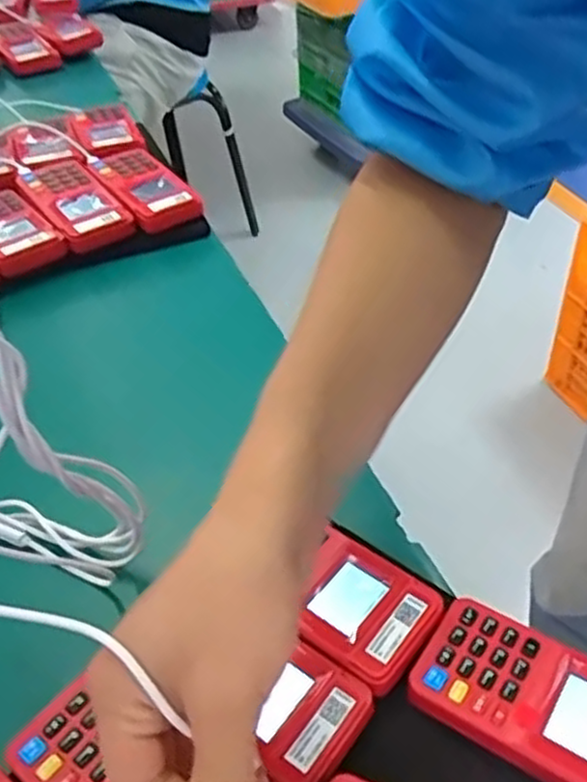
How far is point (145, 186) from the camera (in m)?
0.674
